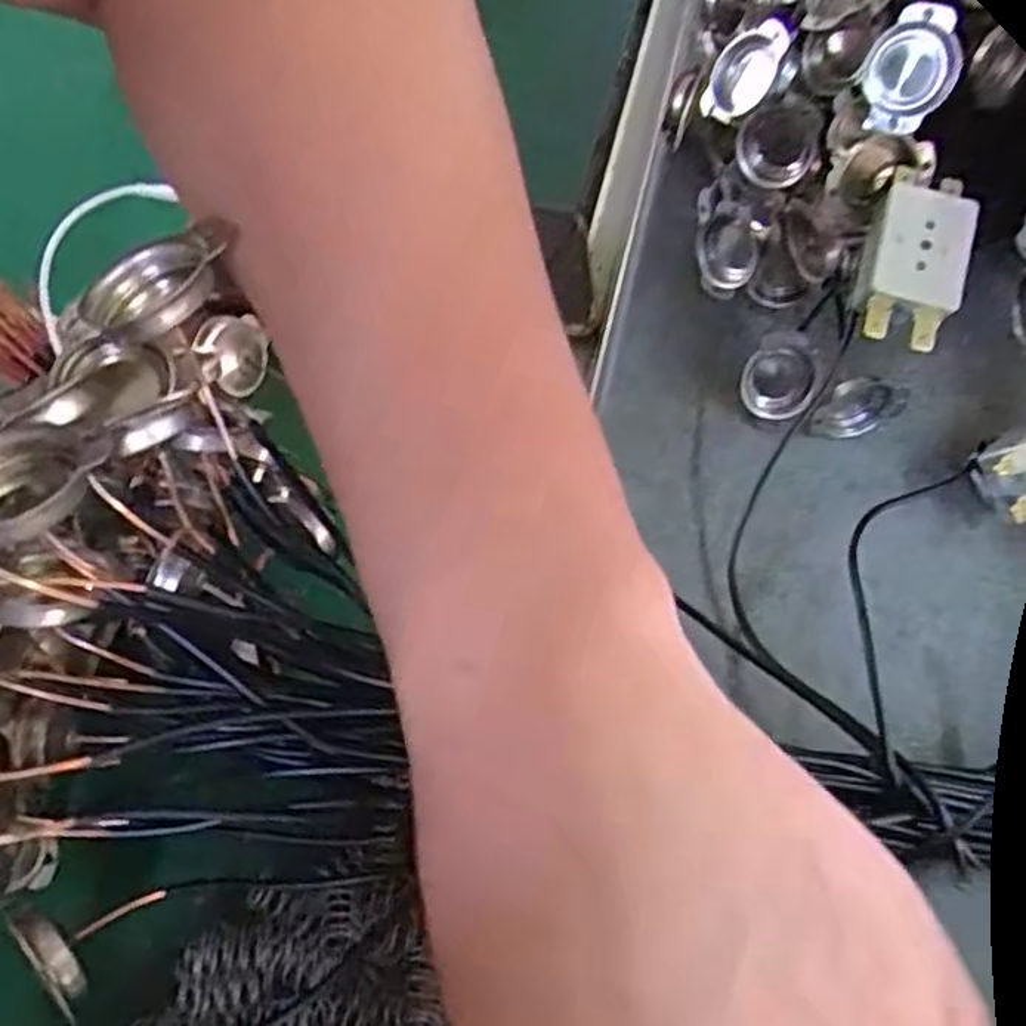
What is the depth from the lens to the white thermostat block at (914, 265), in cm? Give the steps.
Edges: (956, 181), (912, 351)
True size parallel to the image plane ≈ 5.7 cm
Apparent size = √((956 − 912)² + (351 − 181)²) = 176 px
Focal length ≈ 900 px
Distance from the camera = focal length × true size / apparent size = 900 × 5.7 / 176 = 29.1 cm
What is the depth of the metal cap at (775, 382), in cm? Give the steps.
Edges: (780, 330), (780, 422)
True size parallel to the image plane ≈ 3.4 cm
Apparent size = 422 − 330 = 92 px
Distance from the camera = focal length × true size / apparent size = 900 × 3.4 / 92 = 33.3 cm
